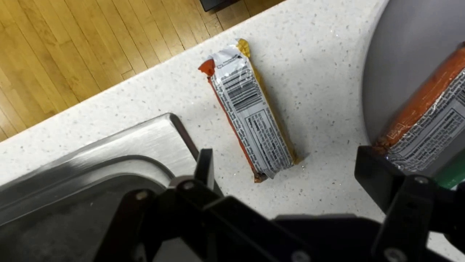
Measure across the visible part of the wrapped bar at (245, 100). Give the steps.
True size ≈ 11.6 cm
Edge pixels: (220, 50), (280, 170)
Size in pixels = √((280 - 220)² + (170 - 50)²) = 134 px
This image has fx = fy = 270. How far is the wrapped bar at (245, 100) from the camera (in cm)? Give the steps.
Distance from the camera = focal length · true size / size in pixels = 270 · 11.6 / 134 = 23.4 cm
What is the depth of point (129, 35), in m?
1.075
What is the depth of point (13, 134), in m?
1.248
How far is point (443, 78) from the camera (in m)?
0.219
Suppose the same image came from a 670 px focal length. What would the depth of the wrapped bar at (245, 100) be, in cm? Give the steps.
Distance from the camera = focal length · true size / size in pixels = 670 · 11.6 / 134 = 58.0 cm
